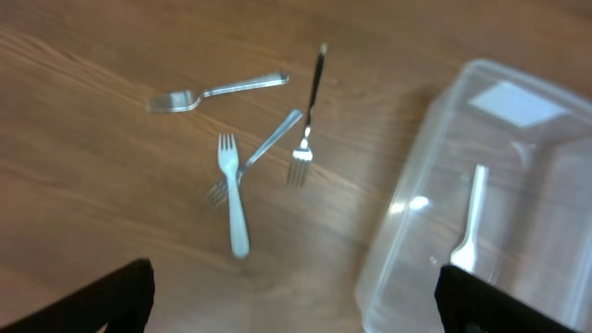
Gust hitting the container located at (506,123) on its centre-facing side: would it move left or right in the photo?
right
Suppose a hand presses on the camera-view left side of the white fork located at (227,143) and shoves it sideways; will the white fork located at (227,143) go toward the gripper or away from the gripper?
toward the gripper
Hit the container located at (506,123) from its right side, as seen in the image: would it move toward the picture's middle?
yes
